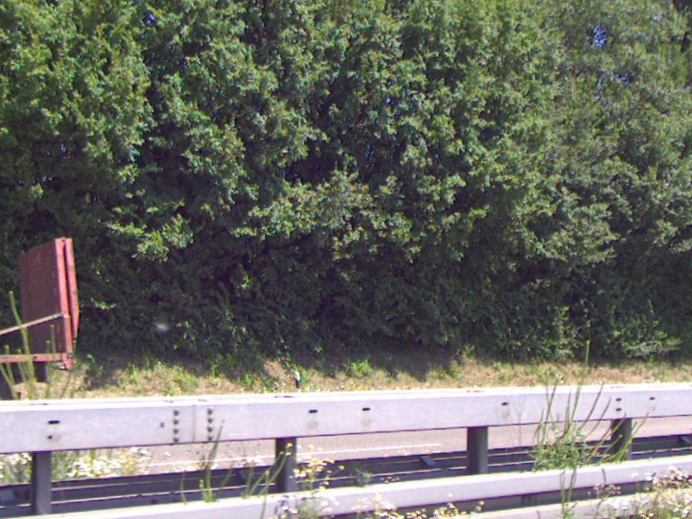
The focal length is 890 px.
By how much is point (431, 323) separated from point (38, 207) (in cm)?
1546

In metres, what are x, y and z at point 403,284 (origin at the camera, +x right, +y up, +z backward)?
(2.09, -0.90, -33.73)

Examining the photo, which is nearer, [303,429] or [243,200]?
[303,429]

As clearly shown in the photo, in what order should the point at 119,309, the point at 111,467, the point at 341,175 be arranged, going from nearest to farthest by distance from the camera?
the point at 111,467 → the point at 119,309 → the point at 341,175

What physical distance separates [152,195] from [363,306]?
1017 cm

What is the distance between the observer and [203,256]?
96.5 ft

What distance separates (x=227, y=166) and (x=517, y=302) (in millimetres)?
15780

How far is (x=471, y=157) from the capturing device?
1299 inches

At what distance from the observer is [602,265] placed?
39725mm

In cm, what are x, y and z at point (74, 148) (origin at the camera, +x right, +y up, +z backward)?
(-840, 332, -2702)

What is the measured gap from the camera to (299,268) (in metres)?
30.5

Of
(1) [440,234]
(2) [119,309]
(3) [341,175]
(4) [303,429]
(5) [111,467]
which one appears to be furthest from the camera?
(1) [440,234]

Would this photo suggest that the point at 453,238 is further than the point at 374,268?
Yes

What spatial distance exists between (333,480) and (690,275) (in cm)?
4160

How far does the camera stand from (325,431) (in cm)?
442

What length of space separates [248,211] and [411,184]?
628 cm

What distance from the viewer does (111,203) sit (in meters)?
31.3

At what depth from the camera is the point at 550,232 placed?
35686 millimetres

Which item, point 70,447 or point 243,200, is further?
point 243,200

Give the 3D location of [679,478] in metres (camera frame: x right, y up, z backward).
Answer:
(1.96, -1.26, -5.50)

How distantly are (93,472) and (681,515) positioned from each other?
312cm

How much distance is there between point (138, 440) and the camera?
3.81 meters

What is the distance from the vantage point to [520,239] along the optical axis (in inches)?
1450
